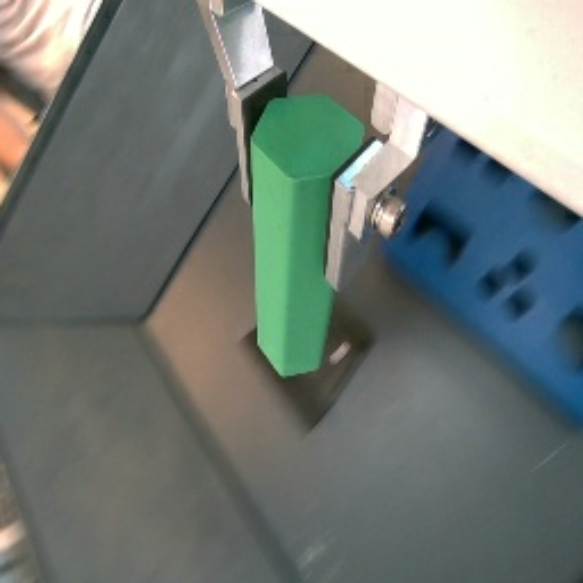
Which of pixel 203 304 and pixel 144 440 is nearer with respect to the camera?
pixel 144 440

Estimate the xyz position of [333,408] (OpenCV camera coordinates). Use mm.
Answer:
(59, 107, 432)

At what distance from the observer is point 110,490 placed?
16.93 inches

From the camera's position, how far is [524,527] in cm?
34.9

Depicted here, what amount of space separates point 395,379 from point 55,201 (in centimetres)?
47.6

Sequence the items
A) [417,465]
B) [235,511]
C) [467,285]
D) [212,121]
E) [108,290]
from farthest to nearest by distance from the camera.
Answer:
[108,290] → [212,121] → [235,511] → [417,465] → [467,285]

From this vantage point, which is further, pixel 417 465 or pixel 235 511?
pixel 235 511

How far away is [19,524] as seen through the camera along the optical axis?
0.40 meters

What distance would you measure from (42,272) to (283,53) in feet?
1.35

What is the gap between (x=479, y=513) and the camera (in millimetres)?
365

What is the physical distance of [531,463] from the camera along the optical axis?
0.35 metres

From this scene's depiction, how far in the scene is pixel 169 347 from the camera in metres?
0.53

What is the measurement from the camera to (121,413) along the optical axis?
479mm

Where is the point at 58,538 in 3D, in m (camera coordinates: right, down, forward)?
(-0.256, 0.209, 0.397)

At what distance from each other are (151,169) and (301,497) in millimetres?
383

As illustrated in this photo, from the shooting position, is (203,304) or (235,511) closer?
(235,511)

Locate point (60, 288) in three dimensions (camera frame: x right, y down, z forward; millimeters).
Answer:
(-327, -4, 514)

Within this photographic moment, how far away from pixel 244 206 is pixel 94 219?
211 mm

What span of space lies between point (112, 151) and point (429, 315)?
0.43 metres

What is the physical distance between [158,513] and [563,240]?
0.48 meters

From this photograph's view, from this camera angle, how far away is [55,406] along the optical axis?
467mm

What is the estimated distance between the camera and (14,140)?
0.72m

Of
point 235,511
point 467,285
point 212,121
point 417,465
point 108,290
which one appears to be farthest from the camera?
point 108,290
